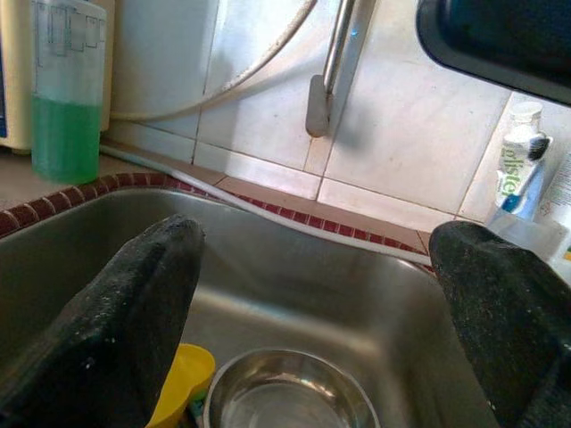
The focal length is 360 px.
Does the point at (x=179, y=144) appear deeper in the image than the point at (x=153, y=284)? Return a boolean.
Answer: True
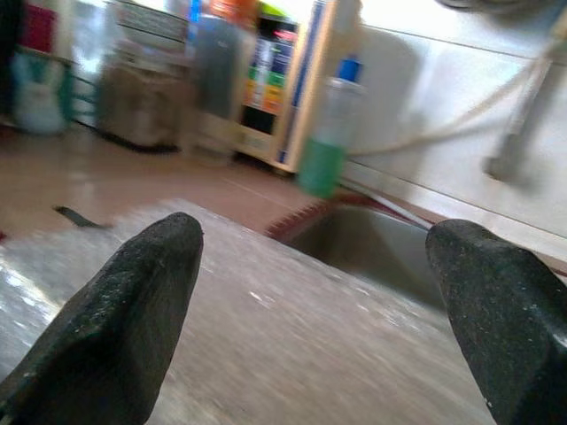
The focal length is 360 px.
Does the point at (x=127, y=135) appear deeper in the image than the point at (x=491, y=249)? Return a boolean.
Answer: True
